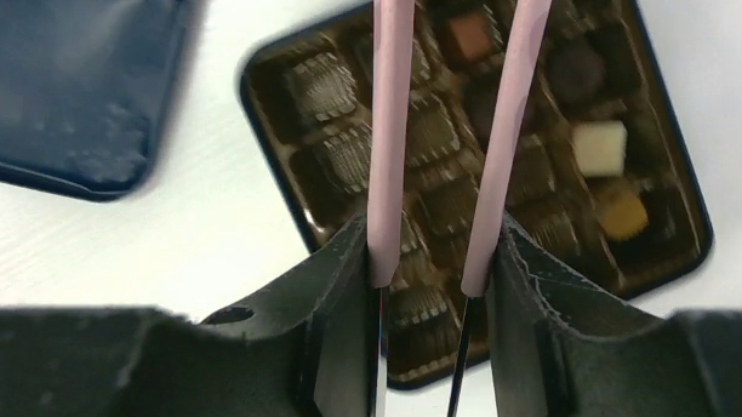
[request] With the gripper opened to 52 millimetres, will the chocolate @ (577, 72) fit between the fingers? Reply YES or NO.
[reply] YES
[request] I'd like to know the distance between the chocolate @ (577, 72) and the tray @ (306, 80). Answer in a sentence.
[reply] The 3D distance between the chocolate @ (577, 72) and the tray @ (306, 80) comes to 133 millimetres.
